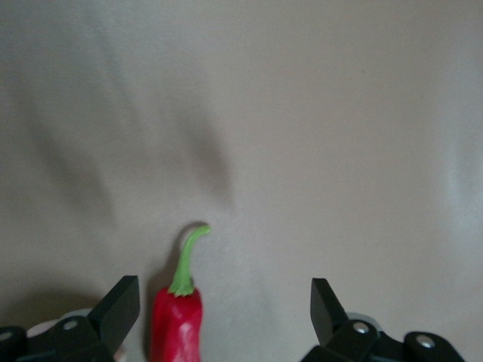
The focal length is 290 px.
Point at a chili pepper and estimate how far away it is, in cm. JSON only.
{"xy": [176, 326], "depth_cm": 19.3}
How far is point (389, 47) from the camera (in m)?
0.24
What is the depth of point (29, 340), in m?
0.10
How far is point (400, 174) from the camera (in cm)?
27.3
